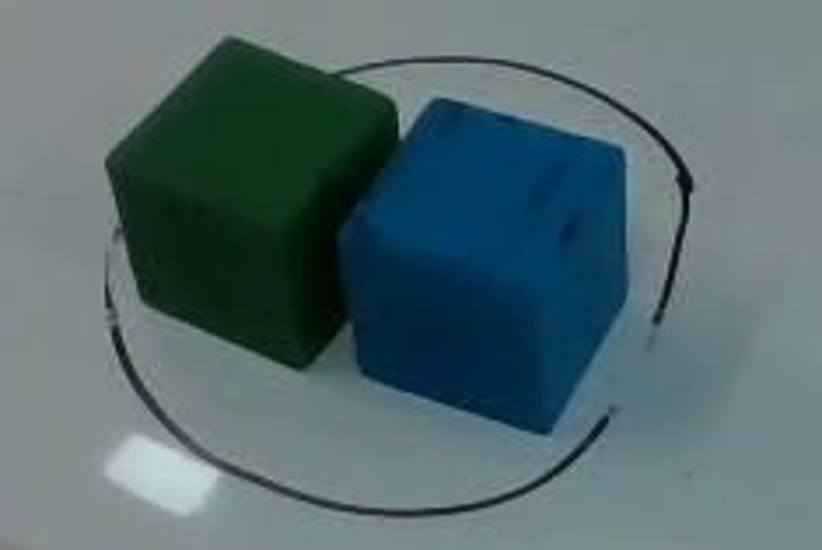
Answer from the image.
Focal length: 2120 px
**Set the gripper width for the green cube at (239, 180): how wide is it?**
roughly 2.2 inches

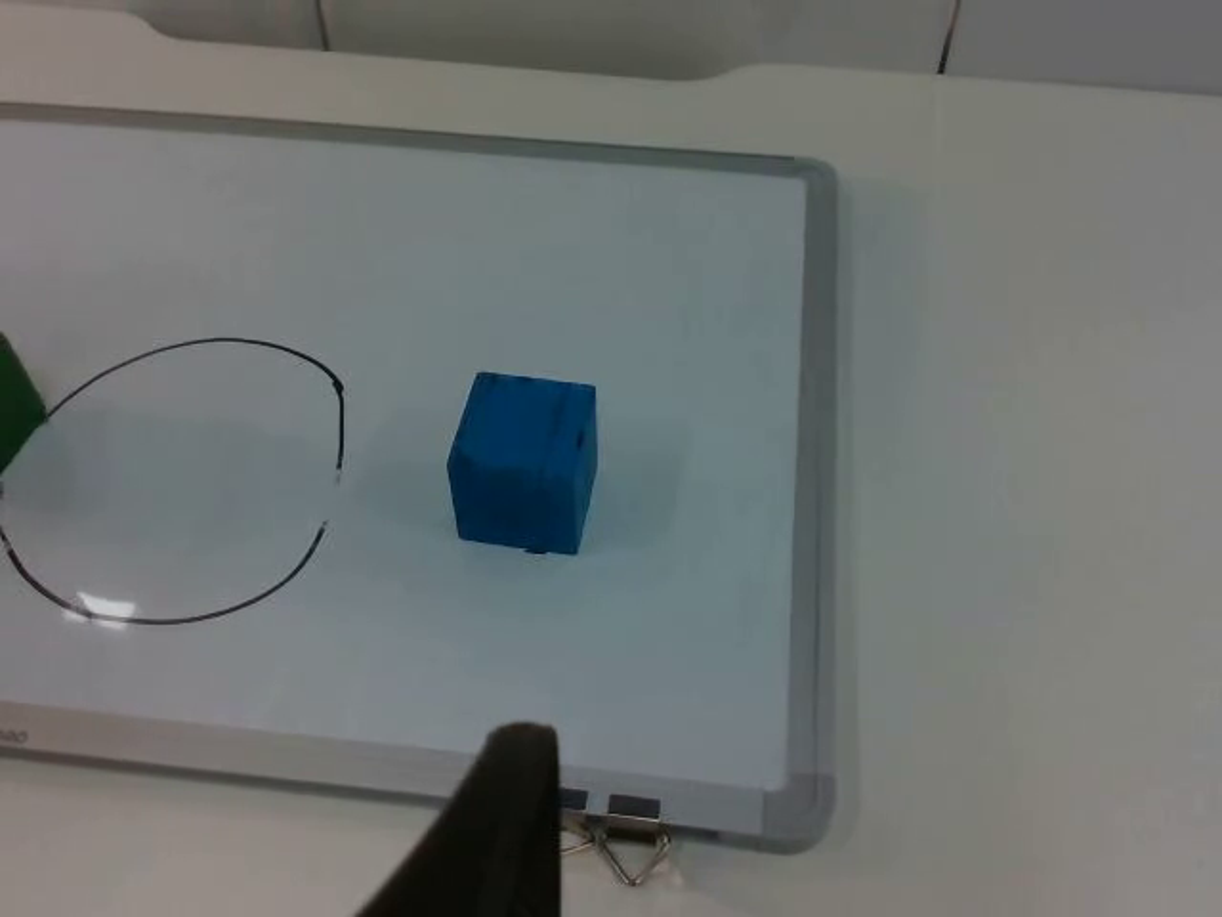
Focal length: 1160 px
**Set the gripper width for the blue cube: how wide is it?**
roughly 2.3 inches

